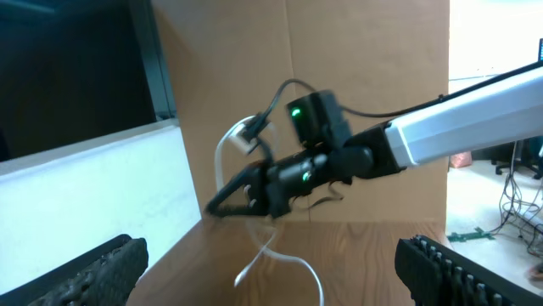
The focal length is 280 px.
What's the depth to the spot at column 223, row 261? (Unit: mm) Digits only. 773
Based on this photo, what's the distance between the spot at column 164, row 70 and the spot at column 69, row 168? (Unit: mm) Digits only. 460
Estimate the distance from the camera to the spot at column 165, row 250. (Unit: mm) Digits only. 844
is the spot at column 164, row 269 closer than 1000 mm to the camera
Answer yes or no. yes
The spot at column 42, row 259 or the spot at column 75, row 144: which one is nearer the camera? spot at column 42, row 259
